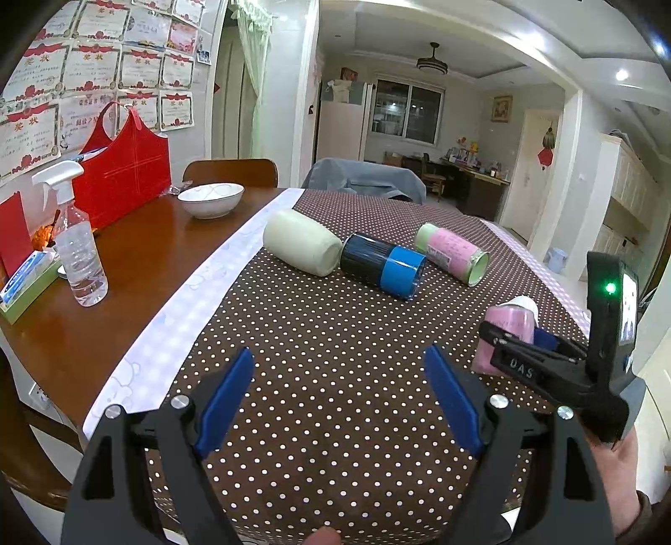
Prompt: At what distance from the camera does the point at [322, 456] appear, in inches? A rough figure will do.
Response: It's 7 inches away.

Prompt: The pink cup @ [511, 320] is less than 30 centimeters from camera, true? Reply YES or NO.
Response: YES.

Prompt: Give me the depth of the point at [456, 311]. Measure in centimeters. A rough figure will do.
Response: About 34 centimeters.

